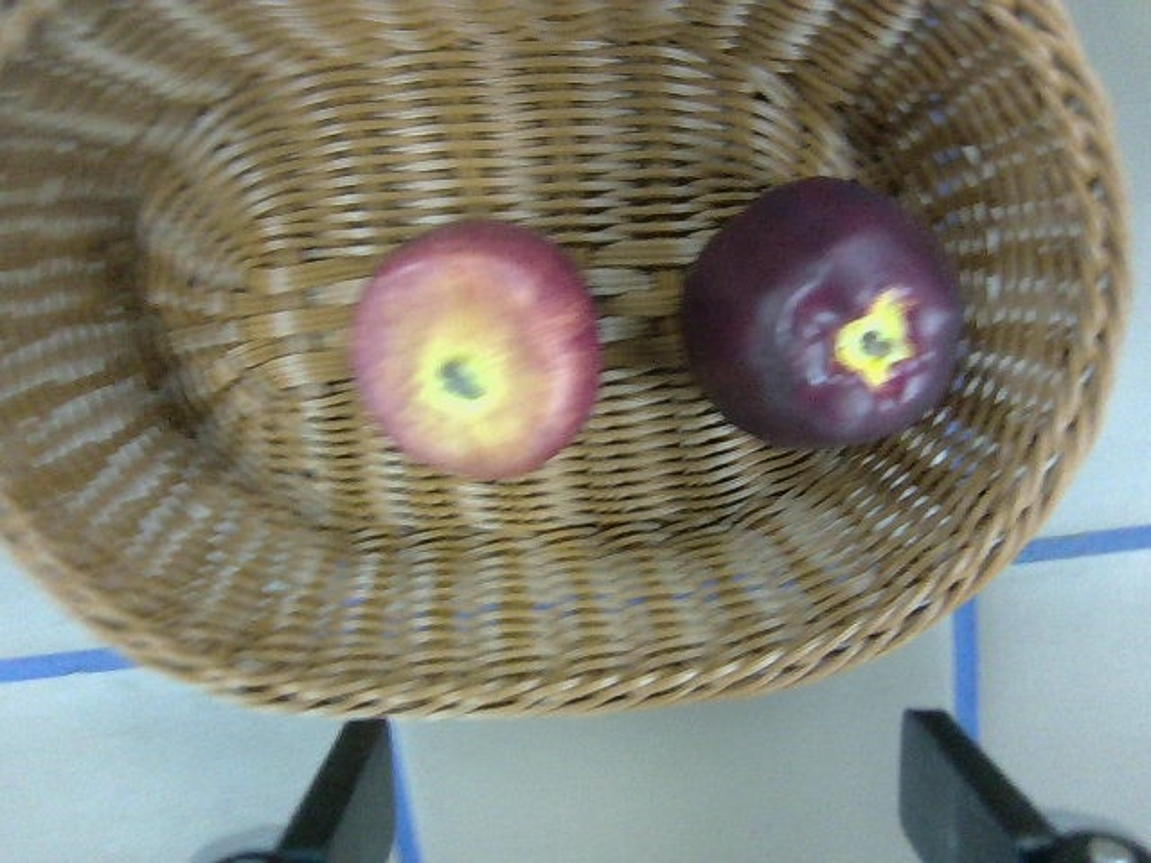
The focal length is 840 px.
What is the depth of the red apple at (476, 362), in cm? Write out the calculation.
Physical size ≈ 7.1 cm
Opposite edges: (476, 222), (476, 477)
Size in pixels = 477 - 222 = 255 px
Depth = focal length * physical size / size in pixels = 840 * 7.1 / 255 = 23.4 cm
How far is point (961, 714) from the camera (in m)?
0.346
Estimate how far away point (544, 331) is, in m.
0.221
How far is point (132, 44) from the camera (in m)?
0.232
